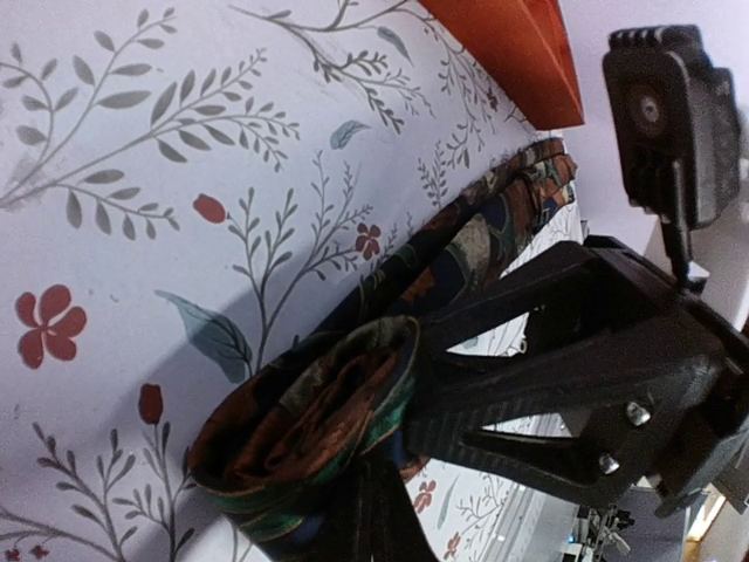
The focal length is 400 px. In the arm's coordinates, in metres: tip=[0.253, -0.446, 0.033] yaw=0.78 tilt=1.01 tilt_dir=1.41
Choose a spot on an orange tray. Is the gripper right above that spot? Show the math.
Orange tray: at (516, 38)
Spot straight below the gripper: (296, 451)
Offset right in the image ~ 0.130 m
Offset up in the image ~ 0.206 m
Image right, in the arm's axes = (cos(yaw), sin(yaw)) = (cos(0.78), sin(0.78)) = (0.711, 0.703)
Image up, in the arm's axes = (-sin(yaw), cos(yaw)) = (-0.703, 0.711)
Move = offset right * image right + offset up * image up = 0.130 * (0.711, 0.703) + 0.206 * (-0.703, 0.711) = (-0.052, 0.238) m
New position = tip + move = (0.253, -0.446) + (-0.052, 0.238) = (0.201, -0.208) m
Length of the move = sqrt((-0.052)**2 + 0.238**2) = 0.244 m
Lined up (within 0.02 m)? 0.244 >= 0.02, so no
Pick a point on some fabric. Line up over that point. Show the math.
Fabric: at (272, 453)
Spot straight below the gripper: (296, 451)
Offset right in the image ~ -0.021 m
Offset up in the image ~ 0.009 m
Image right, in the arm's axes = (cos(yaw), sin(yaw)) = (cos(0.78), sin(0.78)) = (0.711, 0.703)
Image up, in the arm's axes = (-sin(yaw), cos(yaw)) = (-0.703, 0.711)
Move = offset right * image right + offset up * image up = -0.021 * (0.711, 0.703) + 0.009 * (-0.703, 0.711) = (-0.021, -0.008) m
New position = tip + move = (0.253, -0.446) + (-0.021, -0.008) = (0.232, -0.454) m
Length of the move = sqrt((-0.021)**2 + (-0.008)**2) = 0.022 m
Lined up before the move (within 0.02 m)? 0.022 >= 0.02, so no
